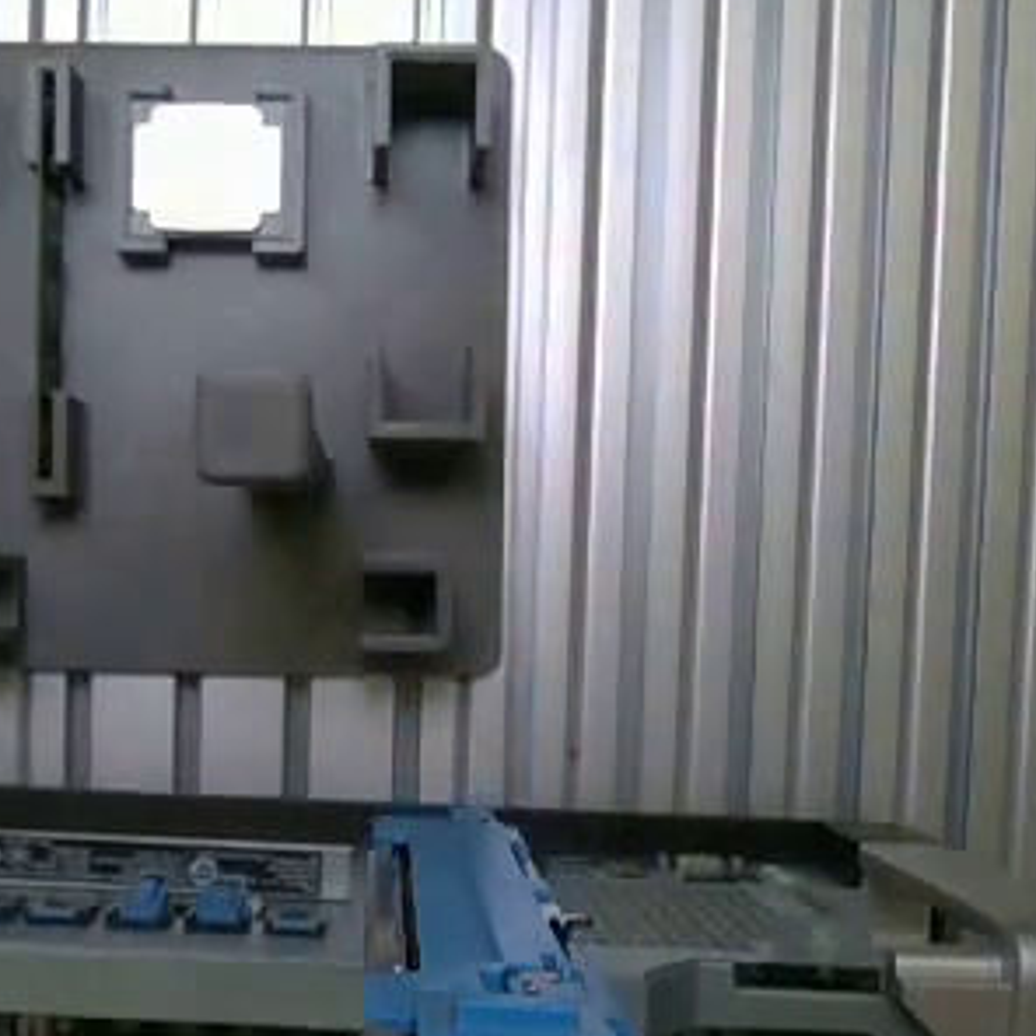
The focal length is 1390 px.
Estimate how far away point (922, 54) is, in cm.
48.2
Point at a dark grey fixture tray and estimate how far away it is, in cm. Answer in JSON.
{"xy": [211, 575], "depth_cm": 48.4}
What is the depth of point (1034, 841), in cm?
49.1
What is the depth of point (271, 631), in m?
0.486
